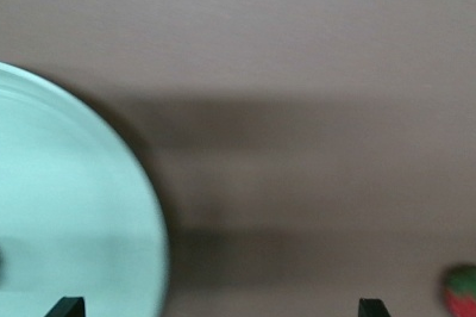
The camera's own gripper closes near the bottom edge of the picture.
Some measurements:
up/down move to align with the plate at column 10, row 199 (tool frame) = 0.021m up
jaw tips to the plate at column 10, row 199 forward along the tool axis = 0.079m
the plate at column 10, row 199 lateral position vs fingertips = 0.117m left
